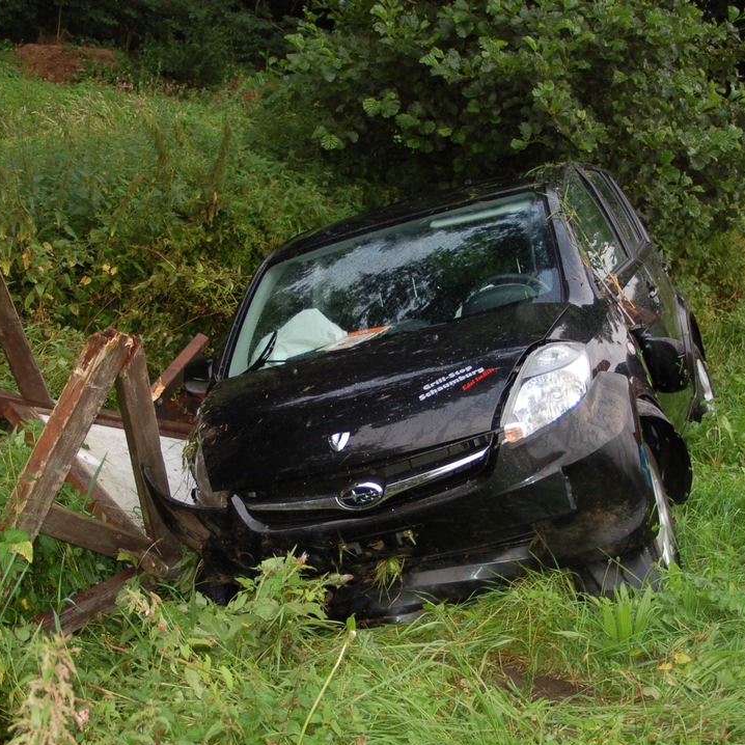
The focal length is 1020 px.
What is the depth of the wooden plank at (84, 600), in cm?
367.4
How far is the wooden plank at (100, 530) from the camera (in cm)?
369.1
